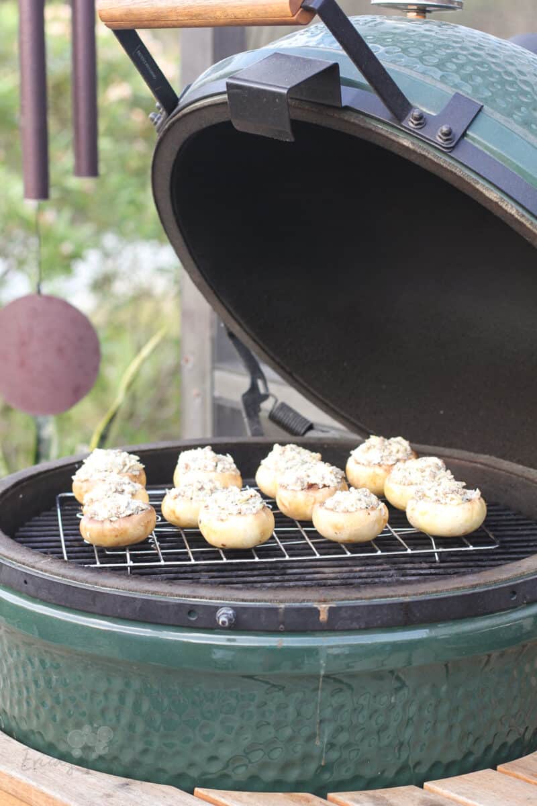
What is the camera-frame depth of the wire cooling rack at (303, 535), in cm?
168.5
